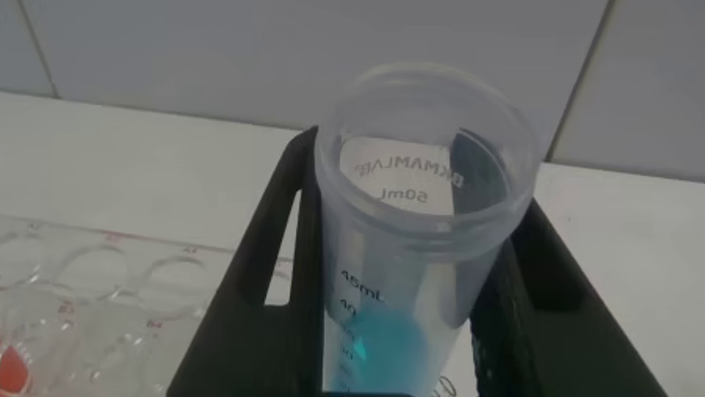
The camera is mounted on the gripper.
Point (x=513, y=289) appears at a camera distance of 3.3 inches.
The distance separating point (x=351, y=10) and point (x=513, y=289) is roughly 11.1 inches.
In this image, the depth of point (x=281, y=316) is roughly 3.0 inches.
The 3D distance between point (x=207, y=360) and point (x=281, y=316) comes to 0.5 inches.
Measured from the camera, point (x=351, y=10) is 12.9 inches away.
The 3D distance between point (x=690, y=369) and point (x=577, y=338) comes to 10.1 inches.
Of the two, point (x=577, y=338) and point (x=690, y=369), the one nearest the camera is point (x=577, y=338).
